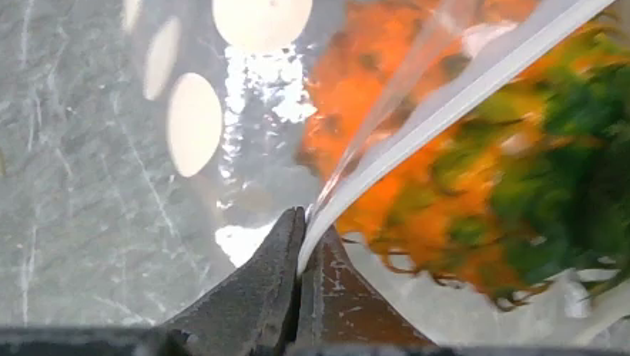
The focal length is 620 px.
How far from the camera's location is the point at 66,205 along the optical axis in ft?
1.33

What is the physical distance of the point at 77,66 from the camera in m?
0.40

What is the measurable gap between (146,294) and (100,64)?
0.491ft

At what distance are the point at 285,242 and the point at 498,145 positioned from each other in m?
0.04

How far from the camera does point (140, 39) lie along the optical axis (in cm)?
39.0

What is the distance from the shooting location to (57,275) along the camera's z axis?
407 millimetres

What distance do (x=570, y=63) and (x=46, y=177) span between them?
1.211 ft

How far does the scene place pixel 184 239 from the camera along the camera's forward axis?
15.37 inches

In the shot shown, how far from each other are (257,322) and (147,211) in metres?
0.33

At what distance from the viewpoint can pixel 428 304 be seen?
365 millimetres

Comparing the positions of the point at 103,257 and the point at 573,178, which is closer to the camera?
the point at 573,178

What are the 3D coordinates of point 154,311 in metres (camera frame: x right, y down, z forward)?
(-0.101, 0.084, 0.396)

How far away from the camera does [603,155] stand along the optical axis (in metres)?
0.12

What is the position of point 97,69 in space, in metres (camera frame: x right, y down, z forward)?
(-0.140, -0.071, 0.398)

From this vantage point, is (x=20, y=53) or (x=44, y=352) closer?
(x=44, y=352)

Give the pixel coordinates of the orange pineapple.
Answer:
[445, 161]

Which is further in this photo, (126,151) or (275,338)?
(126,151)

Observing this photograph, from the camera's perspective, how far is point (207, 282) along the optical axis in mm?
389
